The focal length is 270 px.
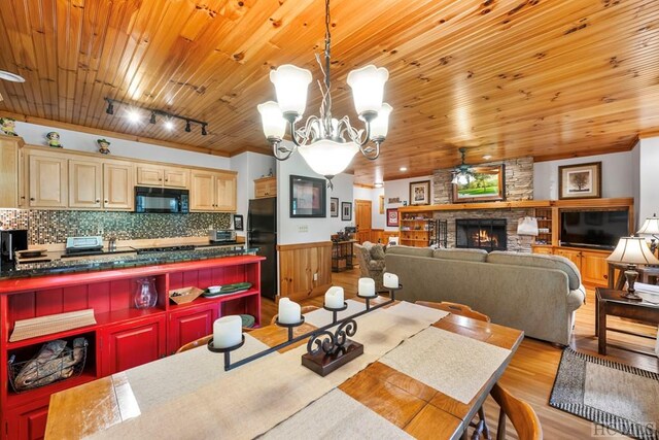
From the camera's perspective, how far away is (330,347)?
117cm

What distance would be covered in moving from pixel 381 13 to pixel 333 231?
625 cm

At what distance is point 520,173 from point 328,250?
4.39 meters

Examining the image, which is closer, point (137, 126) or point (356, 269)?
point (137, 126)

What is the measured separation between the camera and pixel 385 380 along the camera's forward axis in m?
1.04

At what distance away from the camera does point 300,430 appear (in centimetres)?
78

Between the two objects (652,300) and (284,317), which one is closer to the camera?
(284,317)

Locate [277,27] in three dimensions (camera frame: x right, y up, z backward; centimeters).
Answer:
(-33, 121, -172)

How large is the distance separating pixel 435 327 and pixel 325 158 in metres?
1.12

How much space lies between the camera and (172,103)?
2.89m

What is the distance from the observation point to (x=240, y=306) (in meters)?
2.68

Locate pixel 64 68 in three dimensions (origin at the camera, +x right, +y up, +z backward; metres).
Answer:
(-2.17, 1.24, -2.24)

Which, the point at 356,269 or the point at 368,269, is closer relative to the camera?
the point at 368,269

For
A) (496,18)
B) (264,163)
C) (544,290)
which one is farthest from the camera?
(264,163)

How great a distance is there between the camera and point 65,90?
265cm

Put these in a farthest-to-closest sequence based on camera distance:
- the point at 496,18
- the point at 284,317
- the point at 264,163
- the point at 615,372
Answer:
1. the point at 264,163
2. the point at 615,372
3. the point at 496,18
4. the point at 284,317

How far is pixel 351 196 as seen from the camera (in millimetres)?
6711

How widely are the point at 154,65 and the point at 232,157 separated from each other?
2990mm

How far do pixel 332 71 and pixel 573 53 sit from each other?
180cm

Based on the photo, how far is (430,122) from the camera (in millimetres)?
3514

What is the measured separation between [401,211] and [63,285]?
6.97m

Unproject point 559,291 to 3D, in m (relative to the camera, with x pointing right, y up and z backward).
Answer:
(2.30, -0.71, -2.74)

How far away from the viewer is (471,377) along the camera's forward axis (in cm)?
106
